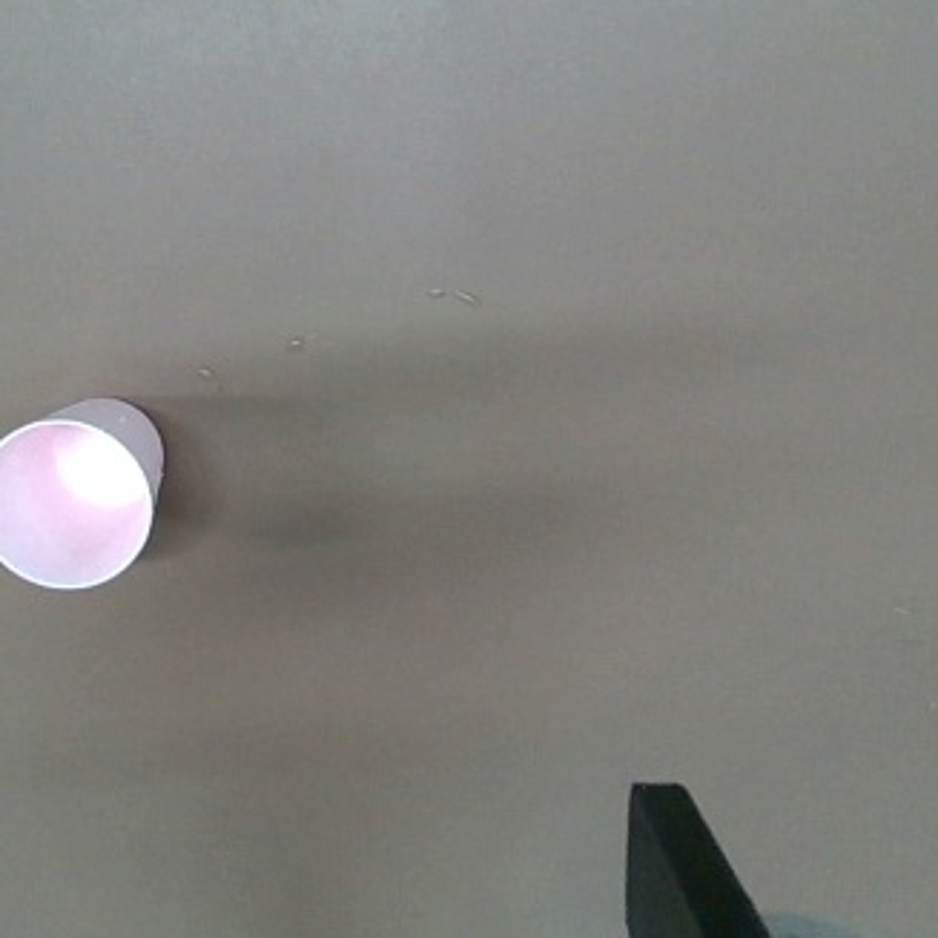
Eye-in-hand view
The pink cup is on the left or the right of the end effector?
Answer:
Left, as far as I can tell.
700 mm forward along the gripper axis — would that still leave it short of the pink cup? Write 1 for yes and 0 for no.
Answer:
0
